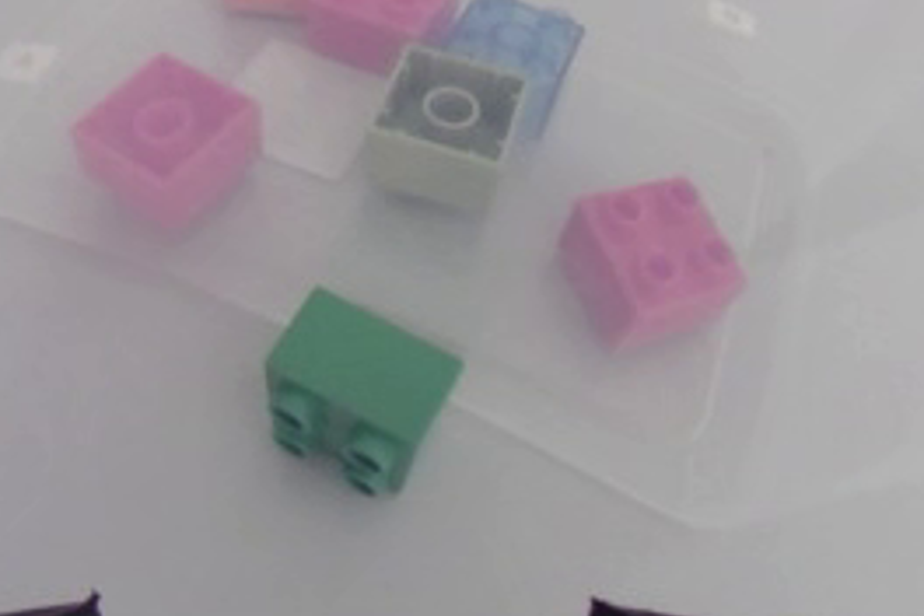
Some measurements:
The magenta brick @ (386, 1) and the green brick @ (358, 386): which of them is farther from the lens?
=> magenta brick
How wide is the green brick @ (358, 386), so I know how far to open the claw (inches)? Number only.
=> 1.3
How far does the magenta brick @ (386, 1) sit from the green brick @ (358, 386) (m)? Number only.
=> 0.115
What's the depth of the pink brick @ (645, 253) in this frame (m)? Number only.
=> 0.167
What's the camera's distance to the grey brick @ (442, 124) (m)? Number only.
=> 0.174
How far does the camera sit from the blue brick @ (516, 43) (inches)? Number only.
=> 7.3
